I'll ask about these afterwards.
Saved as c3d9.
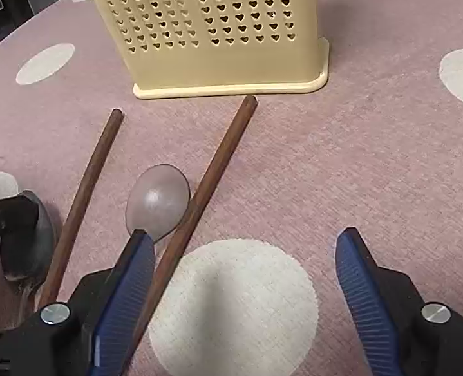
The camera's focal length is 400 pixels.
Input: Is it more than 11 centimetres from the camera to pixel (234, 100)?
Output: yes
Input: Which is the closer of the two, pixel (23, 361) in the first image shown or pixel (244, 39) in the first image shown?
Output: pixel (23, 361) in the first image shown
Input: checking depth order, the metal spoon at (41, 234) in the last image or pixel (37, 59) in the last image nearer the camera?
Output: the metal spoon at (41, 234) in the last image
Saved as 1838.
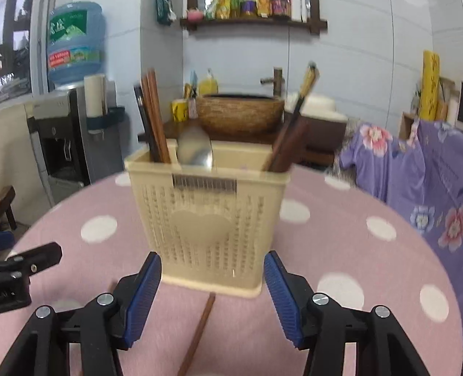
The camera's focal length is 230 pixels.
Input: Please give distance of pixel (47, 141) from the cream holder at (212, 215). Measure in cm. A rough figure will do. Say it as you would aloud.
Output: one hundred five centimetres
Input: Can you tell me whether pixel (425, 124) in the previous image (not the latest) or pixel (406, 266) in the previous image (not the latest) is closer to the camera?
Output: pixel (406, 266) in the previous image (not the latest)
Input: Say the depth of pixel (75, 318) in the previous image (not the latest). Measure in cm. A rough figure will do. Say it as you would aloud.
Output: eight centimetres
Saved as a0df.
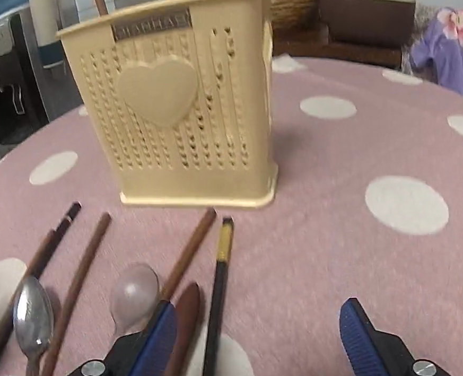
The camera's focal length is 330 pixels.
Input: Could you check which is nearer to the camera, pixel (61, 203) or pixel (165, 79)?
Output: pixel (165, 79)
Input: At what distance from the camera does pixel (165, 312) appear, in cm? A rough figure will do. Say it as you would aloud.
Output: ten centimetres
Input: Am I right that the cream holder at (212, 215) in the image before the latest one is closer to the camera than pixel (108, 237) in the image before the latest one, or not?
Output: yes
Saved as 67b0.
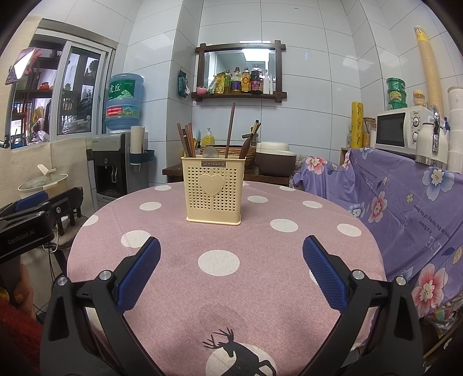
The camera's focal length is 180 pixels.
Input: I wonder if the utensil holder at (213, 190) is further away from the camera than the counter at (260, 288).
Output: yes
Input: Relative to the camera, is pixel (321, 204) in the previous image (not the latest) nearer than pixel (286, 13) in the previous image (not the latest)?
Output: yes
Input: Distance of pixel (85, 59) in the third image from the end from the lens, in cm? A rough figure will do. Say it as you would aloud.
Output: sixty-eight centimetres
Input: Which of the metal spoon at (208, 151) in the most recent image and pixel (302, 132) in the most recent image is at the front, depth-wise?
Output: the metal spoon at (208, 151) in the most recent image
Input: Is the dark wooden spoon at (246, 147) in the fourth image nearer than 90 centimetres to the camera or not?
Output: yes
